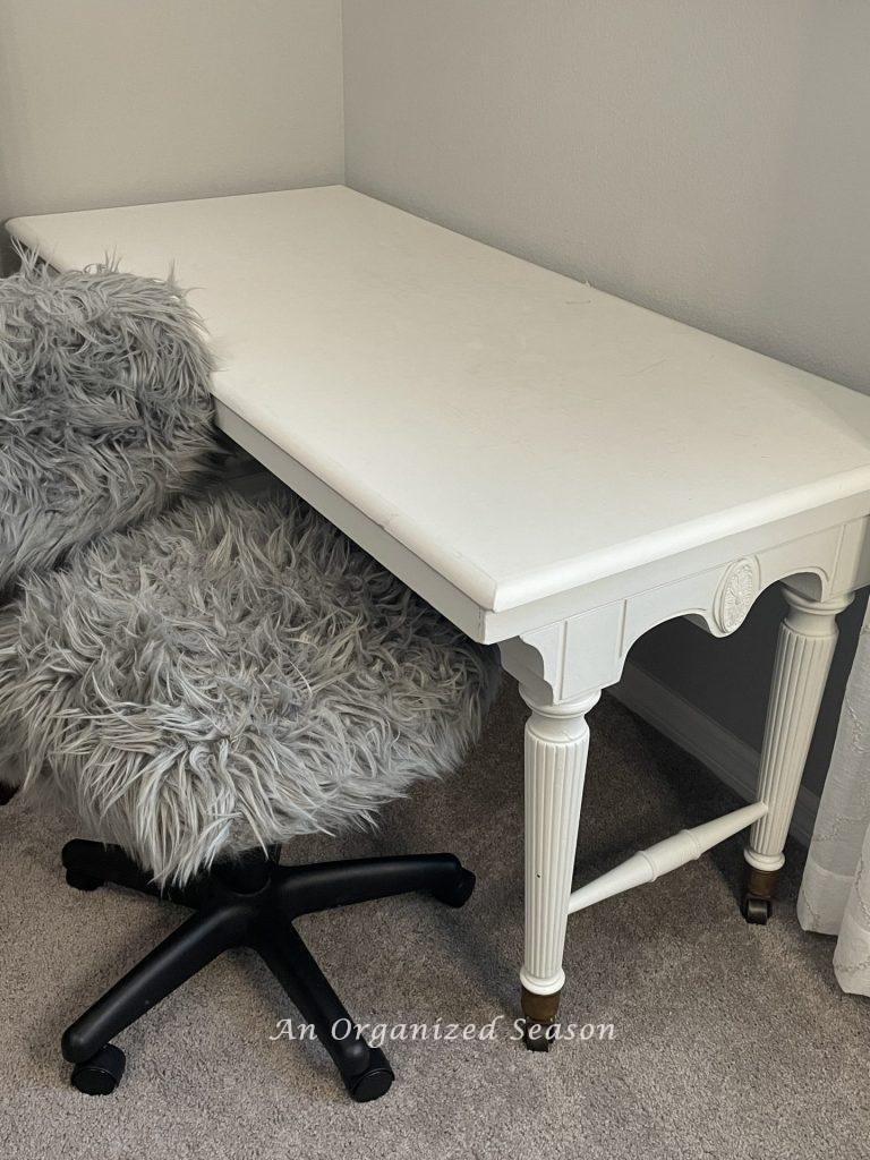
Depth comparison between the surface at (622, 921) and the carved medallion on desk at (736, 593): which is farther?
surface at (622, 921)
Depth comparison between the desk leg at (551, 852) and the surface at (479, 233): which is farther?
surface at (479, 233)
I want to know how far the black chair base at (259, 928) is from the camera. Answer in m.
2.41
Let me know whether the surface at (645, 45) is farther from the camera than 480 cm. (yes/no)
no
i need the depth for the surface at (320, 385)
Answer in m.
2.33
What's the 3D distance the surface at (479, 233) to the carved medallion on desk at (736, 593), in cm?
121
